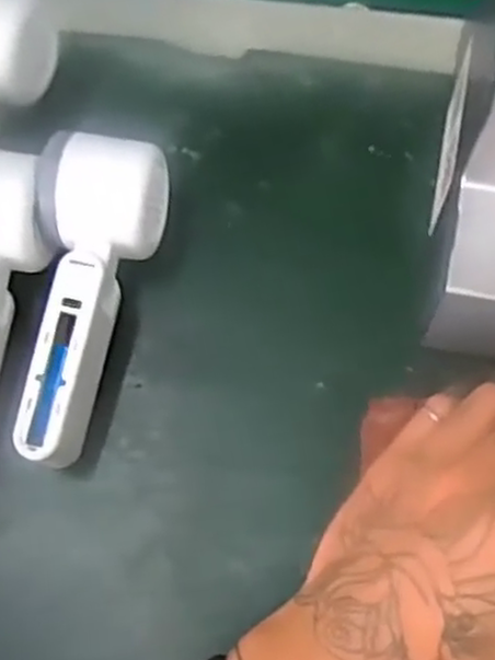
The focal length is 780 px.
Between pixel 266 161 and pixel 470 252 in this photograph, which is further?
pixel 266 161

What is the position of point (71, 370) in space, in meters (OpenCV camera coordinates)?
(-0.083, 0.020, 0.370)

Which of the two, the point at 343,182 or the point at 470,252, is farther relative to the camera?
the point at 343,182

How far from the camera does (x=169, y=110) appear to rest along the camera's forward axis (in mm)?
455

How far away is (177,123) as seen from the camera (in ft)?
1.488

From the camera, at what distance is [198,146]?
0.448 metres

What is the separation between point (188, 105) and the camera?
0.456 m

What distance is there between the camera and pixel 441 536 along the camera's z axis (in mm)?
277

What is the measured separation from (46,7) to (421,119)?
21.4 centimetres

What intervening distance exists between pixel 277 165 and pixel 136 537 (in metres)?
0.214

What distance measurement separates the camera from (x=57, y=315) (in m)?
0.376

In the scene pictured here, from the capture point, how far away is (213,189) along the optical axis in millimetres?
436

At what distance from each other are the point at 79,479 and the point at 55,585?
0.053 m

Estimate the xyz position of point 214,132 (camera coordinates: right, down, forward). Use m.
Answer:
(-0.018, -0.108, 0.450)

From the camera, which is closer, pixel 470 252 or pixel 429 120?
pixel 470 252

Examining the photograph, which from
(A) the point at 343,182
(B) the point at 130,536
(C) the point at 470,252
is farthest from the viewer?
(A) the point at 343,182

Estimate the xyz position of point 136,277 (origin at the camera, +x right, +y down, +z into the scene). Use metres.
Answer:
(-0.059, -0.027, 0.420)

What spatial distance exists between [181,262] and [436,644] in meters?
0.237

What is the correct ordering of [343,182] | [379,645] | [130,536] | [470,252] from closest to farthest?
1. [379,645]
2. [470,252]
3. [130,536]
4. [343,182]

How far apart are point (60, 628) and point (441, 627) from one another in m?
0.198

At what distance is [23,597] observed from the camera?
379 mm

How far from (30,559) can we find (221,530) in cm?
9.9

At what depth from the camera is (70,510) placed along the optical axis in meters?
0.384
